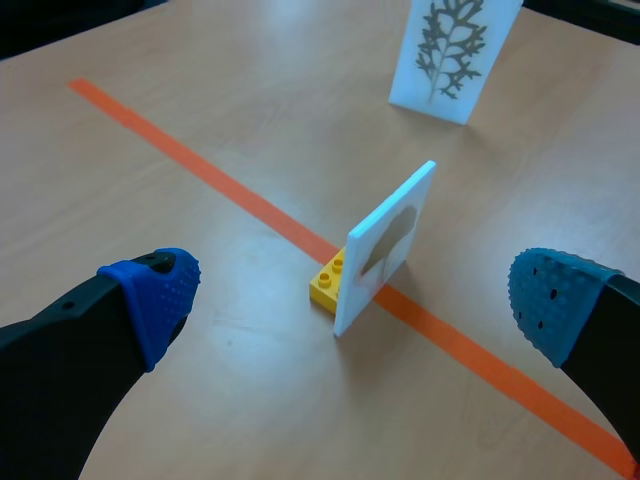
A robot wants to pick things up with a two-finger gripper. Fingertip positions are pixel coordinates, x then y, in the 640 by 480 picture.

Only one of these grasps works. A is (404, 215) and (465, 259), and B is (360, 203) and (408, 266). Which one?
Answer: B

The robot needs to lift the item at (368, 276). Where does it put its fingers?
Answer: [[356, 207], [416, 255]]

